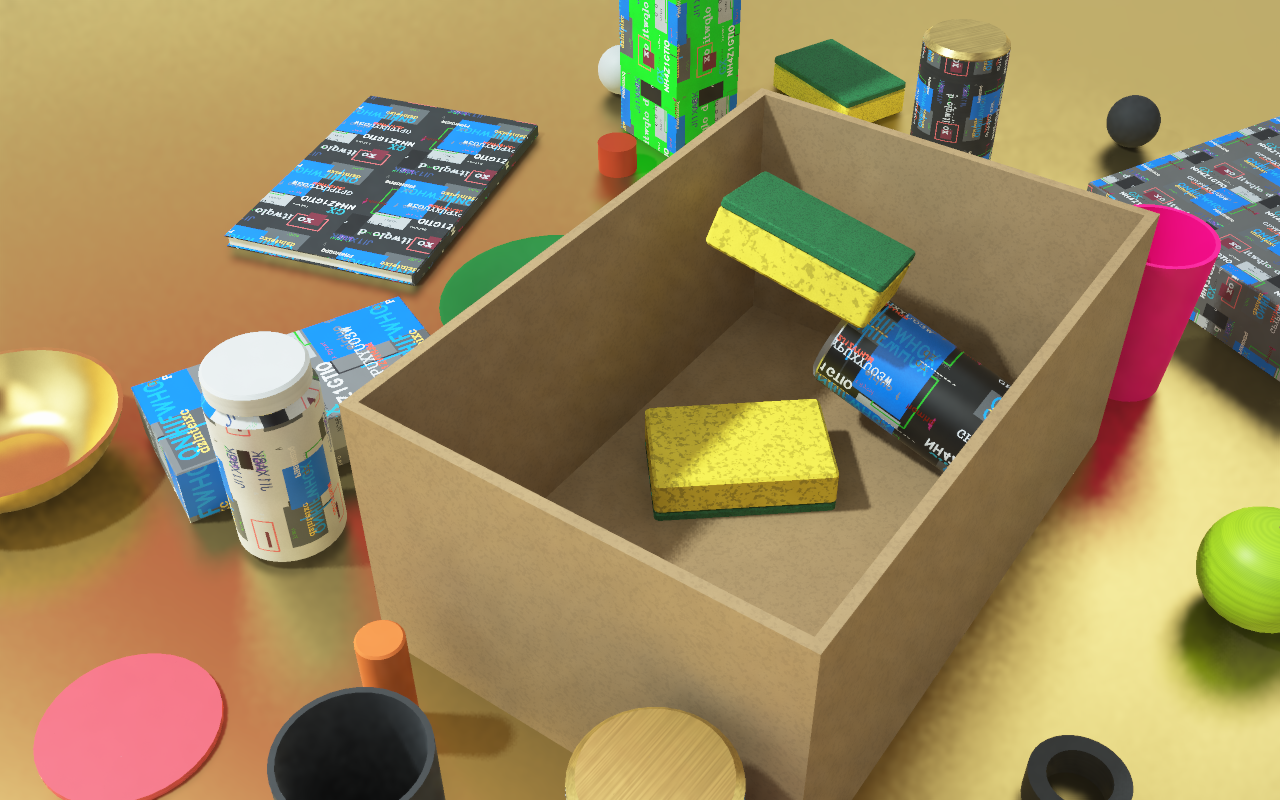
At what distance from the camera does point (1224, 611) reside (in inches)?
29.07

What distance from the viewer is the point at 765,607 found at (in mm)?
767

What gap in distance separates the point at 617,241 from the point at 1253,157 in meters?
0.547

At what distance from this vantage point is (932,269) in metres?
0.870

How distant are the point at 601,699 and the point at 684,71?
1.967ft

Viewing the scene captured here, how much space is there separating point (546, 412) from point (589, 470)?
7.1cm

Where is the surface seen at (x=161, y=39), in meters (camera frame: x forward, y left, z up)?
(1.320, 0.461, 0.347)

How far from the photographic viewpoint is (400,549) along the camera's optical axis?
68.8 cm

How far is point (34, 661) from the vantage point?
0.745 meters

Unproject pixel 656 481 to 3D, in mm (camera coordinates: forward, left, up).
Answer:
(801, -10, -48)

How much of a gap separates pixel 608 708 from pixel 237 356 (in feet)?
0.916

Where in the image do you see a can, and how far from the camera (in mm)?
(961,85), 1033 mm

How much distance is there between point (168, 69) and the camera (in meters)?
1.273

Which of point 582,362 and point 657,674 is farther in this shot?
point 582,362

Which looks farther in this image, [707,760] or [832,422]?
[832,422]

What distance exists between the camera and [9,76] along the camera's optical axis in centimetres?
126.4

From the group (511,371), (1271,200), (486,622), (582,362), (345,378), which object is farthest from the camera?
(1271,200)

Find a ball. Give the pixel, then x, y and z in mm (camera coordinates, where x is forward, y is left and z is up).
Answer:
(1133, 121), at (1122, -404, 228)

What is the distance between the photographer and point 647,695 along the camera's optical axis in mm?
623
